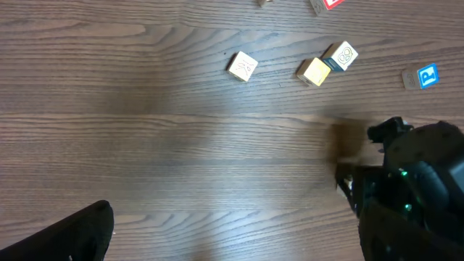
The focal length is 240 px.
Turn the picture a quarter turn counterclockwise: would the yellow wooden cube at pixel <313, 72> be below or above the pale cream wooden cube at pixel <243, 64>? -> Above.
The arm sets a ruler down so it separates the yellow wooden cube at pixel <313, 72> from the pale cream wooden cube at pixel <243, 64>. Which side of the ruler is the yellow wooden cube at pixel <313, 72> on in the image, right or left? -> Right.
